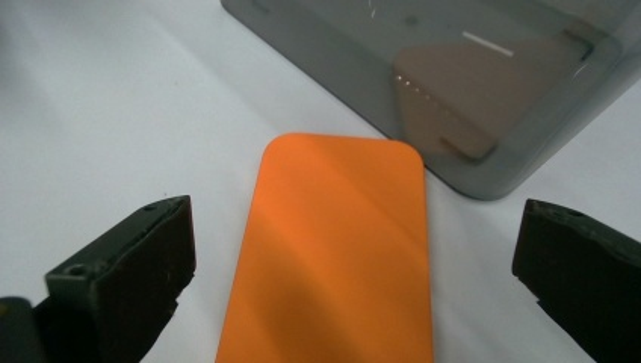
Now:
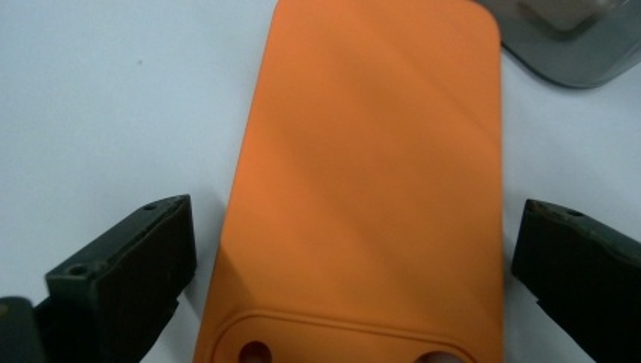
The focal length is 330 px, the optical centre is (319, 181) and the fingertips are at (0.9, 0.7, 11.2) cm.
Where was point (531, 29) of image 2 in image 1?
[450, 157]
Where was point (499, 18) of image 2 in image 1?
[421, 152]
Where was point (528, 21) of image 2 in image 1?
[447, 152]
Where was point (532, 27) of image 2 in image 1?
[451, 156]
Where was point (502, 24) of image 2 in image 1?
[425, 156]
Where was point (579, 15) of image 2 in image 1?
[485, 146]
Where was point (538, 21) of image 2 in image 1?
[456, 152]
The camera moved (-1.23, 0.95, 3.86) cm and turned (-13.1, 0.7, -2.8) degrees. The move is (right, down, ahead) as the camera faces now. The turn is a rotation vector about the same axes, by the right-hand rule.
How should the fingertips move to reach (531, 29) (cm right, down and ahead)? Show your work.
In image 1: (450, 157)
Lens distortion: small
With the camera's turn undone = (450, 157) rotated by (13.1, -0.7, 2.8) degrees = (454, 86)
Disparity in x = 454 - 531 = -77 px
Pixels from centre = 454 - 319 = 135 px
Depth = (focal length * move right - pixels from centre * move ahead) / disparity = (330 * (-1.23) - 135 * 3.86) / (-77) = (-405.9 - 521.1) / (-77) = -927 / (-77) = 12.0 cm
Right of the camera = (x - centre x) * depth / focal length = (531 - 319) * 12.0 / 330 = 7.7 cm
Down from the camera = (y - centre y) * depth / focal length = (29 - 181) * 12.0 / 330 = -5.5 cm
From the fingertips = (right, down, depth) - fingertips = (7.7, -5.5, 12.0) - (0.9, 0.7, 11.2) = (6.8, -6.2, 0.8) cm
Would the fingertips close on that exact spot? no
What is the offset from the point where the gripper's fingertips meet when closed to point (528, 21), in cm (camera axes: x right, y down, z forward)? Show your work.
In image 1: (447, 152)
Lens distortion: small
With the camera's turn undone = (447, 152) rotated by (13.1, -0.7, 2.8) degrees = (451, 80)
Disparity in x = 451 - 528 = -77 px
Pixels from centre = 451 - 319 = 132 px
Depth = (focal length * move right - pixels from centre * move ahead) / disparity = (330 * (-1.23) - 132 * 3.86) / (-77) = (-405.9 - 509.52) / (-77) = -915.42 / (-77) = 11.9 cm
Right of the camera = (x - centre x) * depth / focal length = (528 - 319) * 11.9 / 330 = 7.5 cm
Down from the camera = (y - centre y) * depth / focal length = (21 - 181) * 11.9 / 330 = -5.8 cm
From the fingertips = (right, down, depth) - fingertips = (7.5, -5.8, 11.9) - (0.9, 0.7, 11.2) = (6.6, -6.5, 0.7) cm
Would the fingertips close on that exact spot? no
